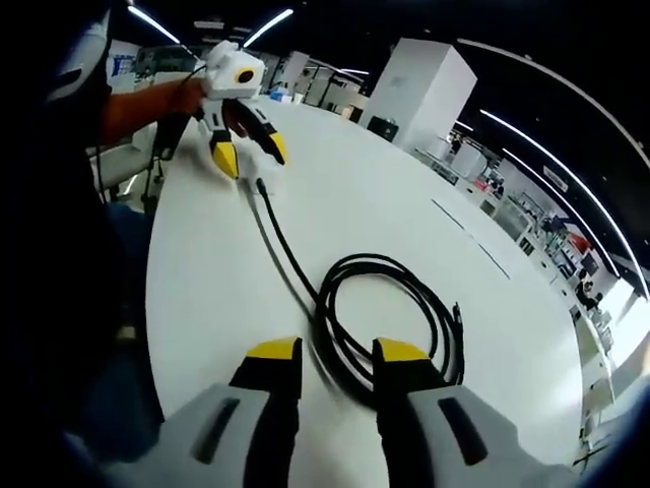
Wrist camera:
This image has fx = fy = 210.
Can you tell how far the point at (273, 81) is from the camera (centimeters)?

I'd say 493.8 cm.

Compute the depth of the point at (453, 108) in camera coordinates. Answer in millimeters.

2353 mm or so.

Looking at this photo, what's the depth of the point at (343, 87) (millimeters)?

I'd estimate 5340 mm.

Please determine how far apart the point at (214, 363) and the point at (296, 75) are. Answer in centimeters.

Estimated: 739.8 cm.

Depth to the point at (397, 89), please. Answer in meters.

Its depth is about 2.345 m.

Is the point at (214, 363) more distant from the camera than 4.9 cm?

Yes.

